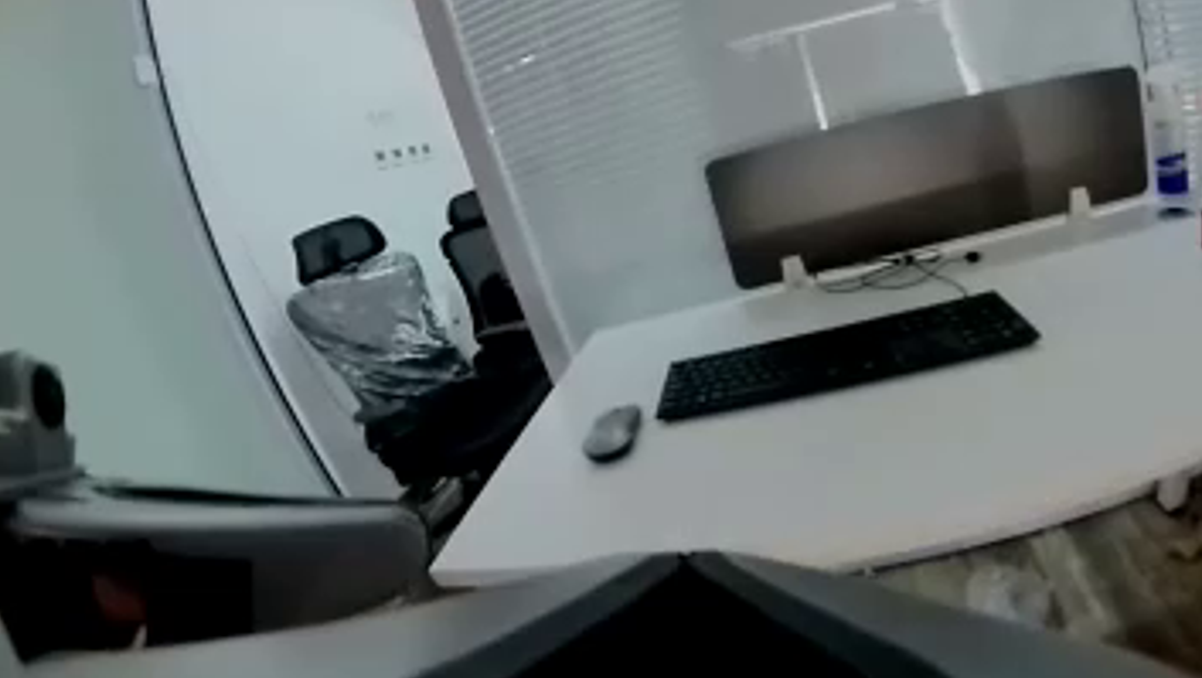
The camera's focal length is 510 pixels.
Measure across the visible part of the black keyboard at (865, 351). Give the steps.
Real size ≈ 44.0 cm
Edges: (662, 398), (1021, 316)
Size in pixels = √((1021 − 662)² + (398 − 316)²) = 368 px
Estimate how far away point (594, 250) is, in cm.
98.2
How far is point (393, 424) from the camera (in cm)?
144.5
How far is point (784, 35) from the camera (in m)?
0.810
